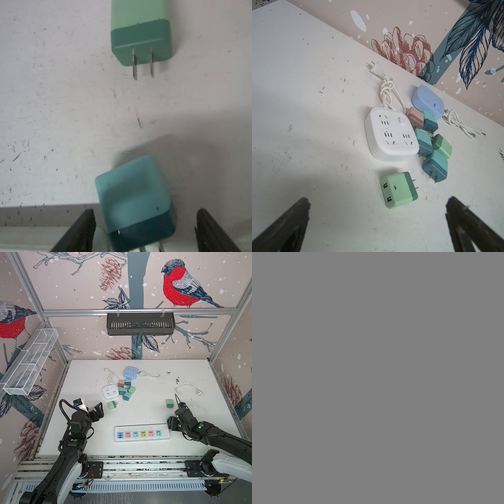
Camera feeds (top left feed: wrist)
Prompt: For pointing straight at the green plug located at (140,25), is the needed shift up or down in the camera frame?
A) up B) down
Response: A

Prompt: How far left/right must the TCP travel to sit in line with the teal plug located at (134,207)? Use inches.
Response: 0.2 inches to the left.

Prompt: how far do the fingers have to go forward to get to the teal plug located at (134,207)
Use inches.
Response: 0.2 inches.

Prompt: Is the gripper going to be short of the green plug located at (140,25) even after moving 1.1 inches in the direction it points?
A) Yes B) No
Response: A

